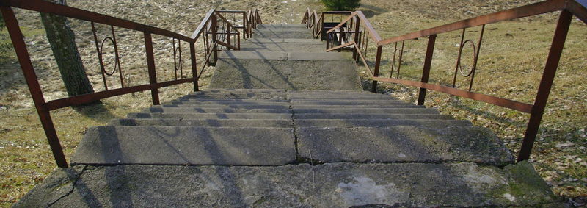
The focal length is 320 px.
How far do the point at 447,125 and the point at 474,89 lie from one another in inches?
123

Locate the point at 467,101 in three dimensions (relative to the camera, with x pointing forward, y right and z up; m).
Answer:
(4.39, 2.39, 0.04)

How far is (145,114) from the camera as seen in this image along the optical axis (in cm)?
289

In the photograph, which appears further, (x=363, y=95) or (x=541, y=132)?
(x=363, y=95)

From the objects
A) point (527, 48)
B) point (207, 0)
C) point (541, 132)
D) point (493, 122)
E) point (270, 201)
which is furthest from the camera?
point (207, 0)

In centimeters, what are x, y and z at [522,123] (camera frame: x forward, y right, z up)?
(322, 231, -20)

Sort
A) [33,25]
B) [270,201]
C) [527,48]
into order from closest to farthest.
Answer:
[270,201] → [527,48] → [33,25]

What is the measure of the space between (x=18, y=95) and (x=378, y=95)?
7.69 m

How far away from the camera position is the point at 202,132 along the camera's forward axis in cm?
222

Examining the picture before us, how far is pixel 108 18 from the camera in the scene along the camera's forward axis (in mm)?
2645

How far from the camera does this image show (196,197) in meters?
1.72

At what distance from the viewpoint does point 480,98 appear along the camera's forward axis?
91.9 inches

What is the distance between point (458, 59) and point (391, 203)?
1.74 metres

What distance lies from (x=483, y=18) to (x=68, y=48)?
6.68m

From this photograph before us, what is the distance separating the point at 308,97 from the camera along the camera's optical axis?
4.58 meters

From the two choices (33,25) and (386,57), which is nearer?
(386,57)

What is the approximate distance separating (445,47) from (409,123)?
7.41 m

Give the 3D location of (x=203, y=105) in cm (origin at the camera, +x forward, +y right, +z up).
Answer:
(380, -107, -2)

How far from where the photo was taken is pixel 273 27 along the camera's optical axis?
41.8 feet

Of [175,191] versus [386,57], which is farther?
[386,57]

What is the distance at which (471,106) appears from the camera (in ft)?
13.6

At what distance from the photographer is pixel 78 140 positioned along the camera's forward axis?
401 cm

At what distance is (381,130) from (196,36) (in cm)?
392
